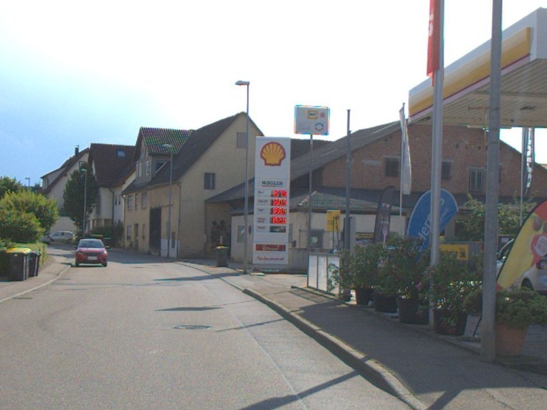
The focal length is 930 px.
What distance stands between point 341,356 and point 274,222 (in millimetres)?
32436

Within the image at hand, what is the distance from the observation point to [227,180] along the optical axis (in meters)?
72.8

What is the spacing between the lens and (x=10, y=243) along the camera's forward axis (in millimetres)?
42352

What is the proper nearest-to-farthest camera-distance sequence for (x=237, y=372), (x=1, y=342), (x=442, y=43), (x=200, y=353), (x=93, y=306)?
(x=237, y=372) < (x=200, y=353) < (x=1, y=342) < (x=442, y=43) < (x=93, y=306)

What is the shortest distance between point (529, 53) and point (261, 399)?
10694 millimetres

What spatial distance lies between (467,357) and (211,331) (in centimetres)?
563

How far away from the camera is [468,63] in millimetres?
21112

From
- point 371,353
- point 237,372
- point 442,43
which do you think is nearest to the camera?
point 237,372

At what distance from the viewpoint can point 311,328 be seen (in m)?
16.1

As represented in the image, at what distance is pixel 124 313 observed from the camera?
19281mm

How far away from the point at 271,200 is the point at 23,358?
109 ft

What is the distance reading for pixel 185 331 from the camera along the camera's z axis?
15739 mm

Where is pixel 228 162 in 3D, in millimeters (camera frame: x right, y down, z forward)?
(-3556, -3165, 72876)

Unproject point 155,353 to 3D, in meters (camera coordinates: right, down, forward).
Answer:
(-1.61, 1.93, 12.60)

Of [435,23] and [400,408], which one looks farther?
[435,23]

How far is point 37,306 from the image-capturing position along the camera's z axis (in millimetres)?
20879

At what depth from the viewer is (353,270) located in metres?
18.3

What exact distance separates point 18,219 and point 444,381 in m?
41.9

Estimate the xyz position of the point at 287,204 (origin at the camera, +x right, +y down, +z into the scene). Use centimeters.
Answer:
(77, 0, 5263)

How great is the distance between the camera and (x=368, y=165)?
62.7m

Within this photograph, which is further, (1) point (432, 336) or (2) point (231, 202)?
(2) point (231, 202)

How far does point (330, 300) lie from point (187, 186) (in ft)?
167
